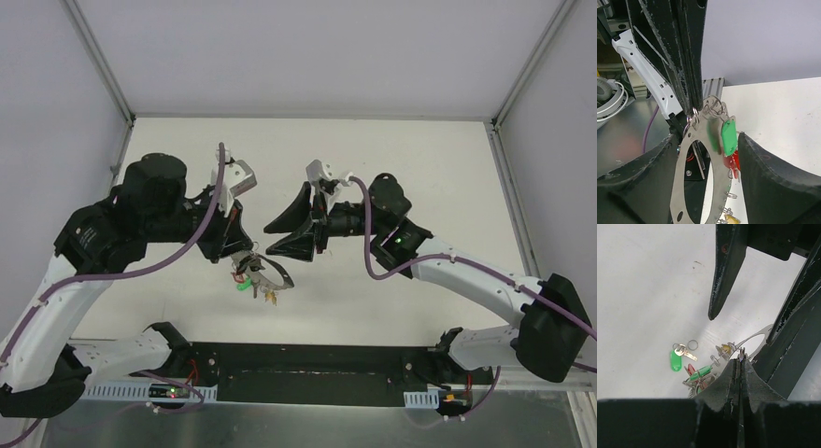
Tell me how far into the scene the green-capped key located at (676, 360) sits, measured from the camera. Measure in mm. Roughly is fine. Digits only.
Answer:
458
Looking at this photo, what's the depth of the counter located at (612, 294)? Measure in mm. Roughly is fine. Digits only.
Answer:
466
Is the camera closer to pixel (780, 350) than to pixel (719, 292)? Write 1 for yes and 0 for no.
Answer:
0
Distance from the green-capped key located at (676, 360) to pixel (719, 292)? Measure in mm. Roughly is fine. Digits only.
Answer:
331
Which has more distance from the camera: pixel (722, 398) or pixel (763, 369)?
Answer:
pixel (763, 369)
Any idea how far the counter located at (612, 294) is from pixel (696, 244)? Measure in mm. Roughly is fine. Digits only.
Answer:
213
